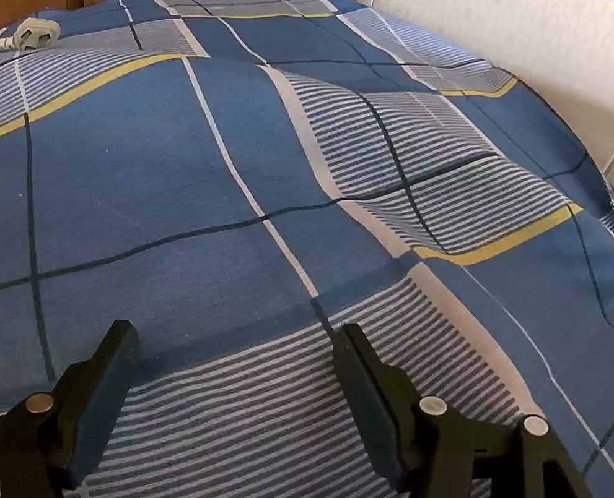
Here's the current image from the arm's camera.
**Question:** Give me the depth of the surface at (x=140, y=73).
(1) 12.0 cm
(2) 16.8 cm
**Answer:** 2

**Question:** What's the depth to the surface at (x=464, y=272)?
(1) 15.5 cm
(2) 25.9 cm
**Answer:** 1

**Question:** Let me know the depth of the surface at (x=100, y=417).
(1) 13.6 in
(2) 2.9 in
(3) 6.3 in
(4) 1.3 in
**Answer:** 2

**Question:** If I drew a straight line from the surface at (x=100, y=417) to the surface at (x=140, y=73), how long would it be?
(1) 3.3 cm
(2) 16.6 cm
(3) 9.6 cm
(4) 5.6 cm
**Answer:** 2

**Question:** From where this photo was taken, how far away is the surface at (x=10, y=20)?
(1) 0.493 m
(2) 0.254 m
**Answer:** 2

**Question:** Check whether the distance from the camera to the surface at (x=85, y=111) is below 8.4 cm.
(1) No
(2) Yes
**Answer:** 1

